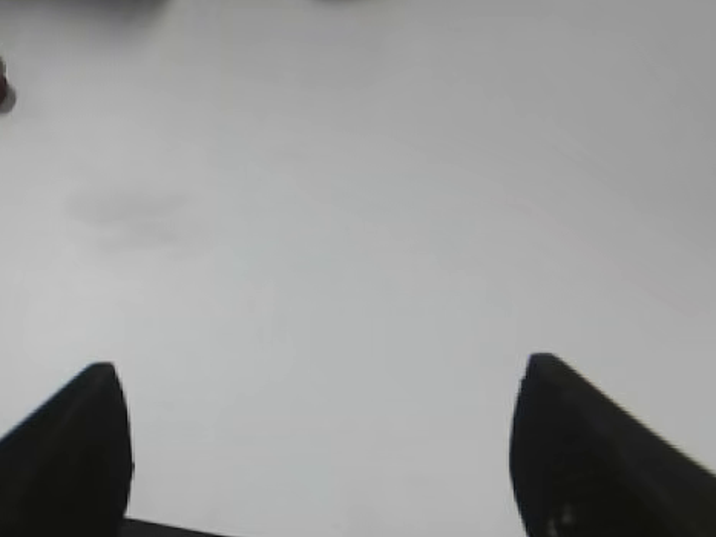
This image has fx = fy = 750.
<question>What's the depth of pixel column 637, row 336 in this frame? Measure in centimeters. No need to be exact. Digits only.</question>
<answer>39</answer>
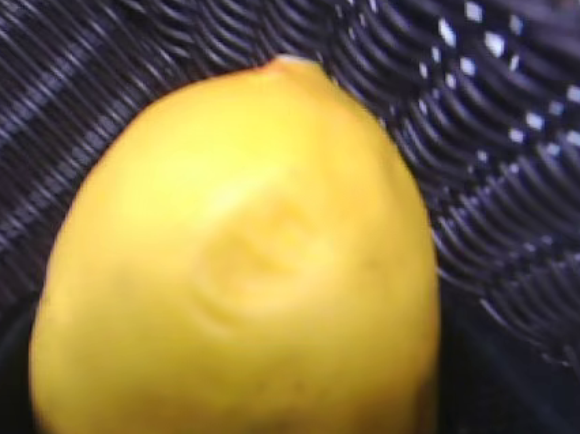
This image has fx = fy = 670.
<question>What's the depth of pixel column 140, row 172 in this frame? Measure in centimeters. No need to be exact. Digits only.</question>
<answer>9</answer>
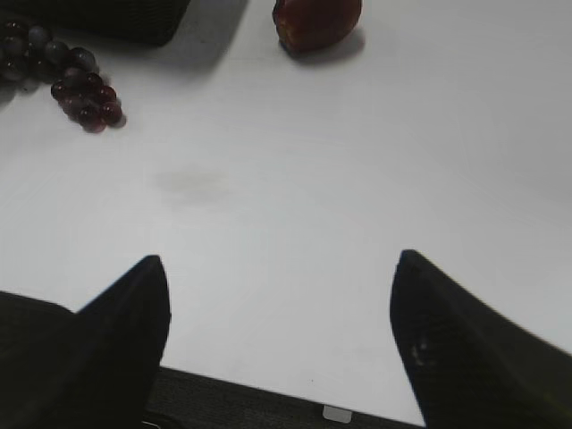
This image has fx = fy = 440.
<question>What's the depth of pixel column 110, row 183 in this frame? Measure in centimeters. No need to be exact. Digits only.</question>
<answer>36</answer>
